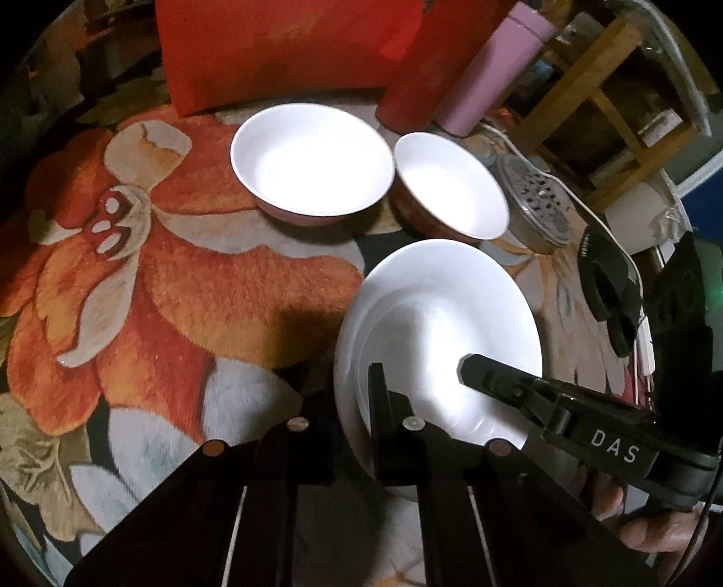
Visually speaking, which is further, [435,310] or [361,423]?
[435,310]

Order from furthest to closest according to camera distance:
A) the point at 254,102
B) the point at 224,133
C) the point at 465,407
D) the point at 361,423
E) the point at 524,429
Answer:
the point at 254,102 → the point at 224,133 → the point at 465,407 → the point at 524,429 → the point at 361,423

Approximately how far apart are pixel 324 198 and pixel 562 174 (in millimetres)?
578

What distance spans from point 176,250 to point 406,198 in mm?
161

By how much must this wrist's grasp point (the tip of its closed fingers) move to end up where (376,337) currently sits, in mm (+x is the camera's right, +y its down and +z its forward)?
(8, -17, 2)

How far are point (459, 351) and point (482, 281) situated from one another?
4.3 cm

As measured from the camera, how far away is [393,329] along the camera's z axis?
0.138m

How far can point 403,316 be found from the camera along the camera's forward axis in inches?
5.47

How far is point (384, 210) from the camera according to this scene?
22.1 cm

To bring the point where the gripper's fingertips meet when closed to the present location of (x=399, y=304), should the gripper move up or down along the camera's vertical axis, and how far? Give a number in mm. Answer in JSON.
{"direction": "up", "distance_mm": 33}

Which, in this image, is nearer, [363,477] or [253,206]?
[363,477]

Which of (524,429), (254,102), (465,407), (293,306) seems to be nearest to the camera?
(524,429)

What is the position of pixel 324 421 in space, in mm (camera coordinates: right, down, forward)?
(-11, 38, 81)

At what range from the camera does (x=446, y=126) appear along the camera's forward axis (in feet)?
0.987

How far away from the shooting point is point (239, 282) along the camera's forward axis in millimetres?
164

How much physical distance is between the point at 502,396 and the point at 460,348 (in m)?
0.038

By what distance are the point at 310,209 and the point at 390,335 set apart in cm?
10.5

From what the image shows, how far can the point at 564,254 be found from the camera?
0.317 m

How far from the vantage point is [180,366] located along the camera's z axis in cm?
13.6

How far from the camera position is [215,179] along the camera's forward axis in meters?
0.181

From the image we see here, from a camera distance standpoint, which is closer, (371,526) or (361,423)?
(361,423)

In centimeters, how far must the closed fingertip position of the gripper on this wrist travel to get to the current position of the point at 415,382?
3.3

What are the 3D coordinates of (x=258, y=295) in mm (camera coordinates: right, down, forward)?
(-63, -4, 166)

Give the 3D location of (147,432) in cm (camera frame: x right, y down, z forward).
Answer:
(-12.5, 7.7, 11.4)

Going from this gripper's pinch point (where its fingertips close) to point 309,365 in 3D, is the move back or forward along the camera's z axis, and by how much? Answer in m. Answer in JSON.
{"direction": "forward", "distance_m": 0.032}

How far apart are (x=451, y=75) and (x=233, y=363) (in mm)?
311

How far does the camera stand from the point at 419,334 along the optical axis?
5.67 inches
